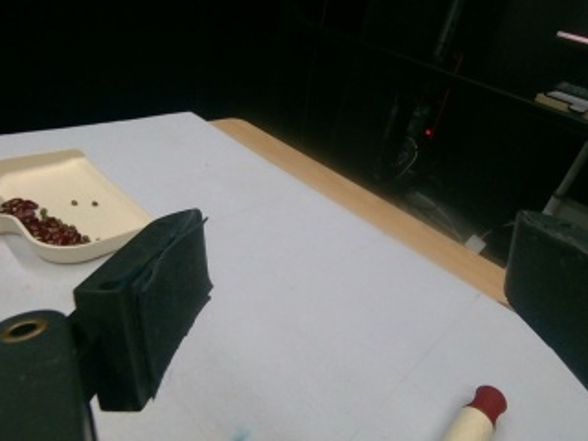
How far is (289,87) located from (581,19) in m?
1.086

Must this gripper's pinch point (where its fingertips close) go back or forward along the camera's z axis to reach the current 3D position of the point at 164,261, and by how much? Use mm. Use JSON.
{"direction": "back", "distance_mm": 33}

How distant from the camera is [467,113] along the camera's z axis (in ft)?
5.831

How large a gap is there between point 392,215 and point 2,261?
41.3 centimetres

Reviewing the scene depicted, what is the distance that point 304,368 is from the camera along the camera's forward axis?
0.289 metres

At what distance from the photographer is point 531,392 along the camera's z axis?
0.974 feet

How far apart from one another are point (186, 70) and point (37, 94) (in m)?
0.438

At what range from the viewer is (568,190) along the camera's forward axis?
139.9 cm

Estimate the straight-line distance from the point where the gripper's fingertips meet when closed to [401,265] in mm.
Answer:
314

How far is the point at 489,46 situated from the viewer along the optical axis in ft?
5.552

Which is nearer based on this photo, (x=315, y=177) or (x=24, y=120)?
(x=315, y=177)

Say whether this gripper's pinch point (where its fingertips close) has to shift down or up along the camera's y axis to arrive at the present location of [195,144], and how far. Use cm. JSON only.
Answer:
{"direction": "up", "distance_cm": 11.2}

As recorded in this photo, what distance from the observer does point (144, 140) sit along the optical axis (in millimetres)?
548

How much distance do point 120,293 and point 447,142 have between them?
204.2cm

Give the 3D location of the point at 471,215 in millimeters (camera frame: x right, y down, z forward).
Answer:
(845, -22, 1840)

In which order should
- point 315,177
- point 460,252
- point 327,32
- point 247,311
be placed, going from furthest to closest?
1. point 327,32
2. point 315,177
3. point 460,252
4. point 247,311

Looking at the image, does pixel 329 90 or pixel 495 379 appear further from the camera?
pixel 329 90

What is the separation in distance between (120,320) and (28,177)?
442mm

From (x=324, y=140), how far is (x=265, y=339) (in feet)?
4.611

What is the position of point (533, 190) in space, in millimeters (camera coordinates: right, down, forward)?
(973, -123, 1545)

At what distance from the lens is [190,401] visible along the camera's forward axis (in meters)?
0.257

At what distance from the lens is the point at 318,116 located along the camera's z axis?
157.9 cm

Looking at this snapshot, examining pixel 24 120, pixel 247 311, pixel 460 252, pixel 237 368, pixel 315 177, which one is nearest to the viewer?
pixel 237 368

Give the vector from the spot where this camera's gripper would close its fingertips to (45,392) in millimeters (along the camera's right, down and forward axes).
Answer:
(-48, 15, -60)

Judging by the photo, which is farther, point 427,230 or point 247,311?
point 427,230

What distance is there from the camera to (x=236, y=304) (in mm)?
330

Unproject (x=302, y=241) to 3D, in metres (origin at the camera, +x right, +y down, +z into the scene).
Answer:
(0.009, 0.022, 0.417)
